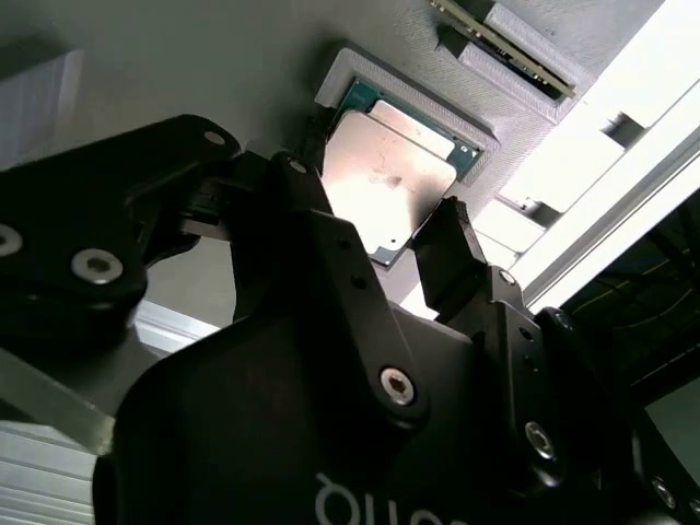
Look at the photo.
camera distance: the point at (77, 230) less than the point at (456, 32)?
Yes
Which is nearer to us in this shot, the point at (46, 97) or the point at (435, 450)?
The point at (435, 450) is nearer.
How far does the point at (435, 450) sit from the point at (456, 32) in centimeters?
About 10.8 centimetres.
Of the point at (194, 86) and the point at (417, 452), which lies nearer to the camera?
The point at (417, 452) is in front.
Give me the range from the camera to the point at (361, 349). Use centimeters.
6.9 centimetres.
